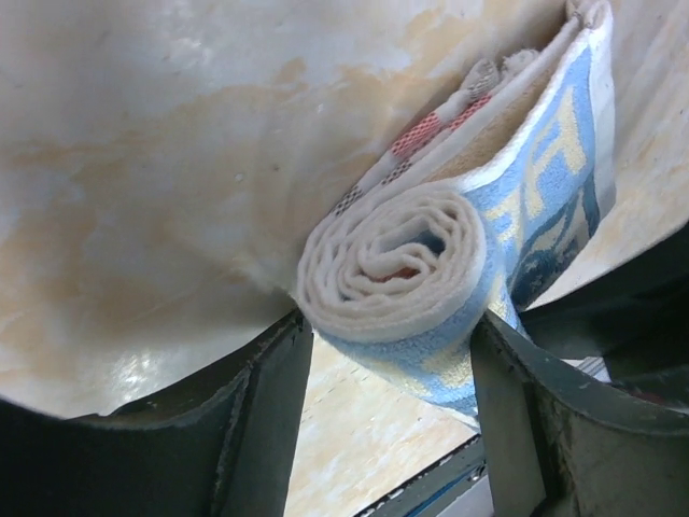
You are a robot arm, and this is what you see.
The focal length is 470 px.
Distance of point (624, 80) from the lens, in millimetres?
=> approx. 203 mm
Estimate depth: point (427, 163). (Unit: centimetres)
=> approx. 12.9 cm
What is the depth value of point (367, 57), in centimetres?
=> approx. 11.2 cm
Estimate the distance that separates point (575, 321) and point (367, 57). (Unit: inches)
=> approx. 5.4 in
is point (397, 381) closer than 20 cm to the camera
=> yes
